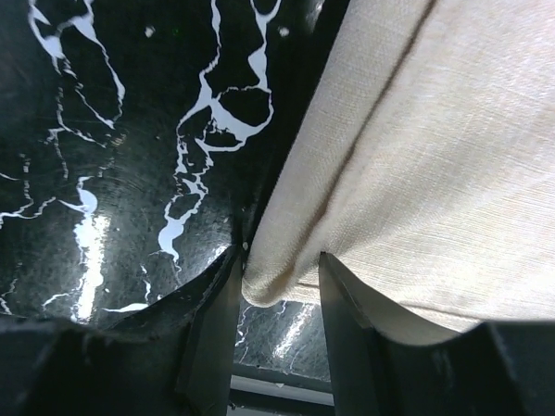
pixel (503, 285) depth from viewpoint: 167 mm
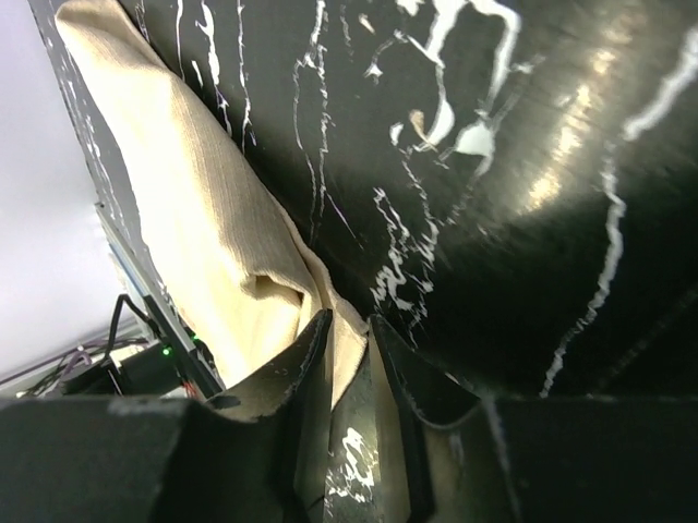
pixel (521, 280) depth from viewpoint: 97 mm
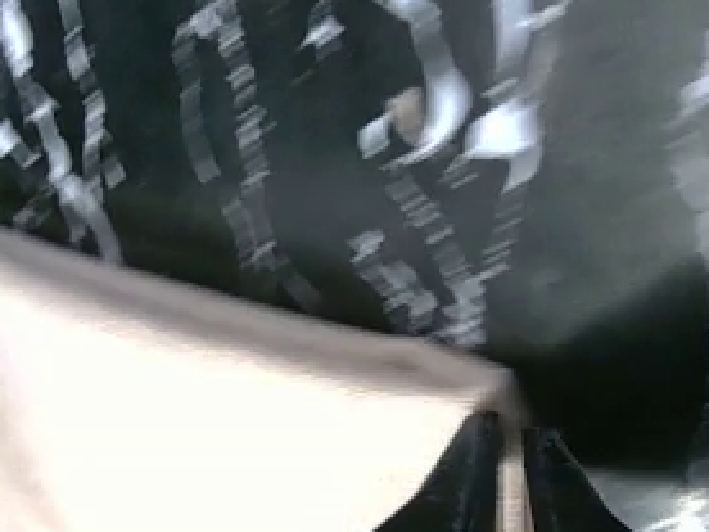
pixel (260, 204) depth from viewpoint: 178 mm
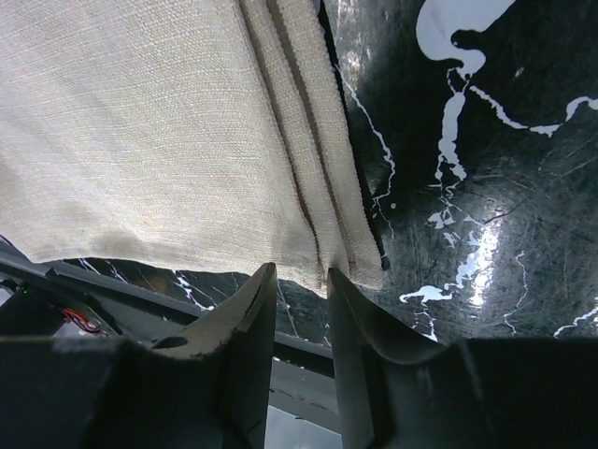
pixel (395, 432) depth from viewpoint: 53 mm
